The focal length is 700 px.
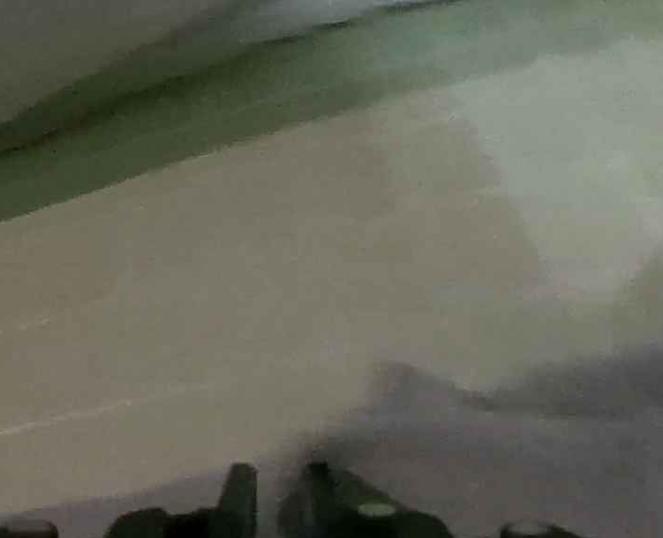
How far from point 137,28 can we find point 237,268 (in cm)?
10.9

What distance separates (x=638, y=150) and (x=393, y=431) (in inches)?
5.29

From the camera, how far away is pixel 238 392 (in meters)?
0.21

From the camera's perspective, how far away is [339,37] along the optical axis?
318 mm

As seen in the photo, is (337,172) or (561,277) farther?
(337,172)

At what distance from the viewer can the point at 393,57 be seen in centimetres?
29.8

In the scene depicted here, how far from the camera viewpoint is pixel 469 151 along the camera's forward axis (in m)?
0.25

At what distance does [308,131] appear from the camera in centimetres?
28.1

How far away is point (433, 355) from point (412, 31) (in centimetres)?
17.0

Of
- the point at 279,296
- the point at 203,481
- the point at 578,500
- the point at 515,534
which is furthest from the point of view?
the point at 279,296

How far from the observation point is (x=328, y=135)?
276mm

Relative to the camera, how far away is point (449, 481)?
166 mm

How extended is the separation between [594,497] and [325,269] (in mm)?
117

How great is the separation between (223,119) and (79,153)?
0.07m

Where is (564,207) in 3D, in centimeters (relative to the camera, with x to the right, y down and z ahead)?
(7.7, -2.1, 22.4)

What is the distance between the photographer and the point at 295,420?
199 mm

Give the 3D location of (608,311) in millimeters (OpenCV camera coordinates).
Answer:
(81, 11, 195)

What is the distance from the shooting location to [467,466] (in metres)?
0.17

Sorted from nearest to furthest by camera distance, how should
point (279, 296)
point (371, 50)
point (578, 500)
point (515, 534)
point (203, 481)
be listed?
1. point (515, 534)
2. point (578, 500)
3. point (203, 481)
4. point (279, 296)
5. point (371, 50)

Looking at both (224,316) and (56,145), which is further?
(56,145)

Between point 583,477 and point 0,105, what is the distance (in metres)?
0.28

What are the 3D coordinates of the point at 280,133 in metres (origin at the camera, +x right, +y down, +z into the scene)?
(-0.021, -0.055, 0.285)

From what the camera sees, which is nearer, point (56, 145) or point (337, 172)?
point (337, 172)
